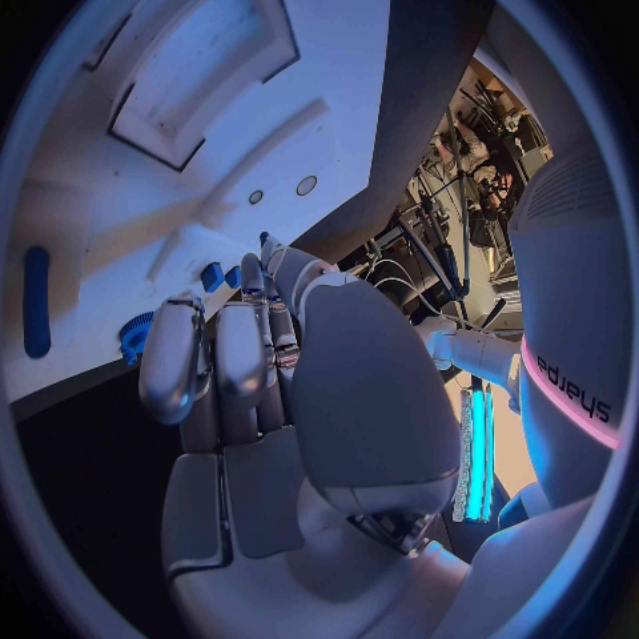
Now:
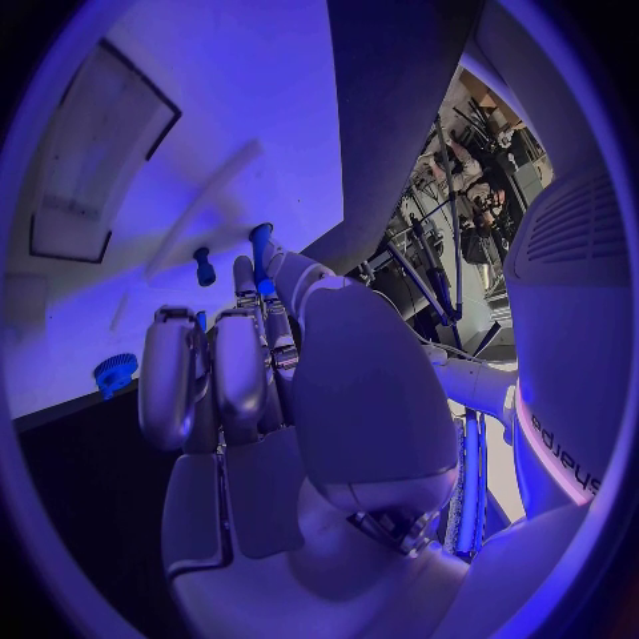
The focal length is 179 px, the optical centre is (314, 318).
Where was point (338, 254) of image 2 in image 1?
[353, 226]
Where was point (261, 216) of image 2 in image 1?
[311, 169]
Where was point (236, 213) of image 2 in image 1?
[293, 162]
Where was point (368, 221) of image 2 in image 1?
[385, 192]
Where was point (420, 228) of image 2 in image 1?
[429, 204]
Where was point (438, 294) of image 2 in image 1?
[446, 270]
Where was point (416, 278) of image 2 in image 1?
[425, 253]
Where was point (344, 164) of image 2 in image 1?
[376, 133]
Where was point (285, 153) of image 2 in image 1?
[339, 116]
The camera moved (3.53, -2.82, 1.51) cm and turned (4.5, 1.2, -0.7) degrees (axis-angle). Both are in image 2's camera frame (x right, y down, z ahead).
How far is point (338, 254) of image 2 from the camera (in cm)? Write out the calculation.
Same point in image 1: (353, 226)
Lens distortion: too large to triangulate
Estimated depth ≈ 36.9 cm
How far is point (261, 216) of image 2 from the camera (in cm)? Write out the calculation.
Same point in image 1: (311, 169)
Lens distortion: too large to triangulate
Estimated depth ≈ 12.6 cm
